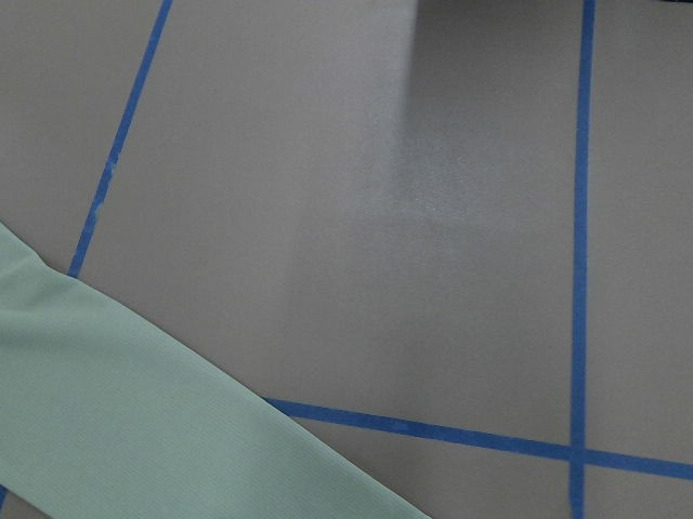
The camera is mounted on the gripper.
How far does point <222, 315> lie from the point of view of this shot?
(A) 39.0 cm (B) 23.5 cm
(A) 39.0 cm

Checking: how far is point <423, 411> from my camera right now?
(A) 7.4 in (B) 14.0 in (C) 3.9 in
(B) 14.0 in

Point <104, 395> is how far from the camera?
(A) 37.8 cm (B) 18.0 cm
(A) 37.8 cm

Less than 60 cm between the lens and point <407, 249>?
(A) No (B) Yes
(B) Yes

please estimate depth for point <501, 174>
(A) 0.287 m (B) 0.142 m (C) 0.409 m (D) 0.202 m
(C) 0.409 m

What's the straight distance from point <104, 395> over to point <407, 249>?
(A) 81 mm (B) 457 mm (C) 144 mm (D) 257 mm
(D) 257 mm

